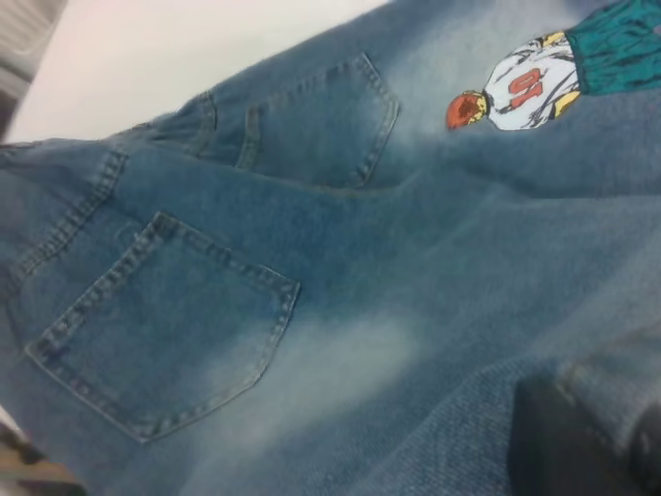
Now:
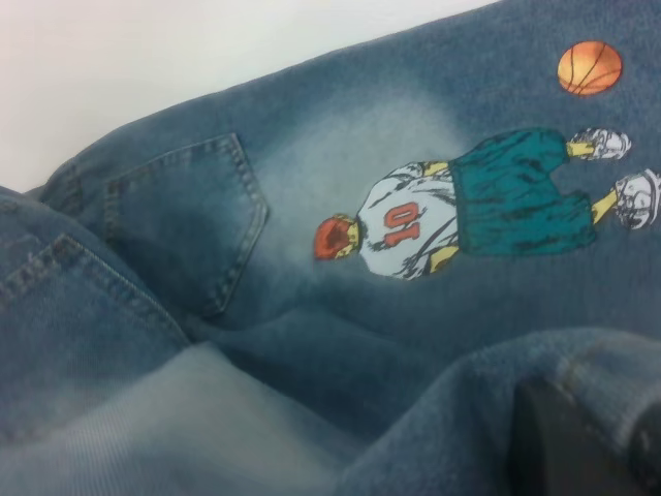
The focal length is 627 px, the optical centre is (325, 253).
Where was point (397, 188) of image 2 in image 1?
[518, 63]
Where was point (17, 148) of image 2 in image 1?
[163, 104]
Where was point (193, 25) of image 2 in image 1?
out of view
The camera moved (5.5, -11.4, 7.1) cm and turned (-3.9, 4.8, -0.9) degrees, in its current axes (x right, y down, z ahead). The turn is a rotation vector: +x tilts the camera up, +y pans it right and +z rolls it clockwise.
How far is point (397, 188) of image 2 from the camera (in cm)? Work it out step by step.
Match in image 1: (518, 63)
Lens distortion: small
Without the rotation = (518, 63) rotated by (3.9, -4.8, 0.9) degrees = (469, 23)
Parallax in y = 23 - 188 = -165 px
Pixels from centre = 23 - 253 = -230 px
Depth = (focal length × move down - pixels from centre × move ahead) / parallax = (627 × (-11.4) - (-230) × 7.1) / (-165) = (-7147.8 - (-1633)) / (-165) = -5514.8 / (-165) = 33.4 cm
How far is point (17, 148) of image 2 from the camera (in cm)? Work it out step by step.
Match in image 1: (163, 104)
Lens distortion: small
Without the rotation = (163, 104) rotated by (3.9, -4.8, 0.9) degrees = (105, 50)
Parallax in y = 50 - 148 = -98 px
Pixels from centre = 50 - 253 = -203 px
Depth = (focal length × move down - pixels from centre × move ahead) / parallax = (627 × (-11.4) - (-203) × 7.1) / (-98) = (-7147.8 - (-1441.3)) / (-98) = -5706.5 / (-98) = 58.2 cm
